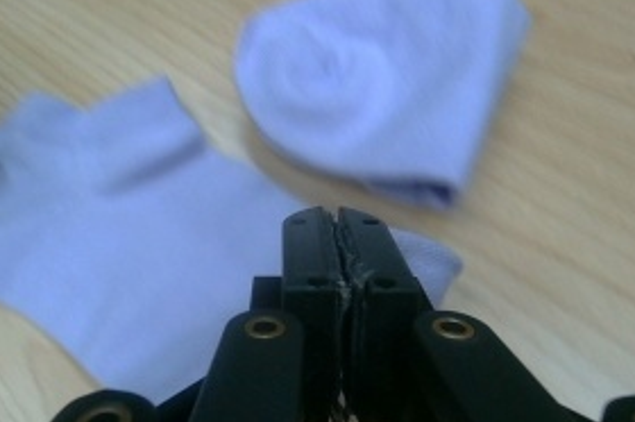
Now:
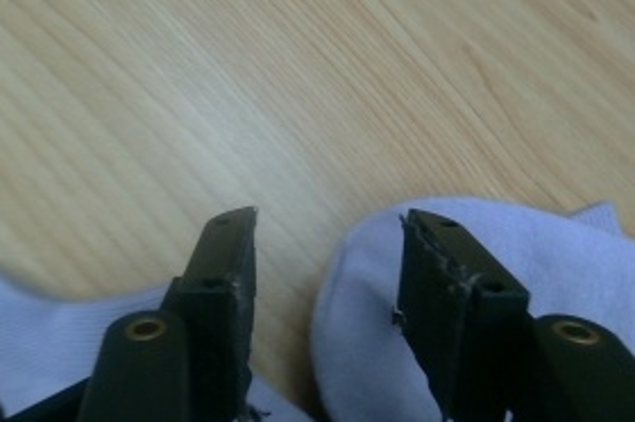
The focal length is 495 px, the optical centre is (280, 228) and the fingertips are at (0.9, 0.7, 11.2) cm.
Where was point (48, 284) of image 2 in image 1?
[74, 105]
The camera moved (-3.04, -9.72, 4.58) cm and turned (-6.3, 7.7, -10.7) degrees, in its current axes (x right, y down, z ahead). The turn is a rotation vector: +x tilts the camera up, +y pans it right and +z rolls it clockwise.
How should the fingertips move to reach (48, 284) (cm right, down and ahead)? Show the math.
Match in image 1: (74, 105)
Lens distortion: small
Corrected for the turn = (74, 105) rotated by (6.3, -7.7, 10.7) degrees = (16, -12)
Disparity in y = -12 - 284 = -296 px
Pixels from centre = -12 - 228 = -240 px
Depth = (focal length * move down - pixels from centre * move ahead) / disparity = (495 * (-9.72) - (-240) * 4.58) / (-296) = (-4811.4 - (-1099.2)) / (-296) = -3712.2 / (-296) = 12.5 cm
Right of the camera = (x - centre x) * depth / focal length = (48 - 280) * 12.5 / 495 = -5.9 cm
Down from the camera = (y - centre y) * depth / focal length = (284 - 228) * 12.5 / 495 = 1.4 cm
From the fingertips = (right, down, depth) - fingertips = (-5.9, 1.4, 12.5) - (0.9, 0.7, 11.2) = (-6.8, 0.7, 1.3) cm
Between the fingers? no
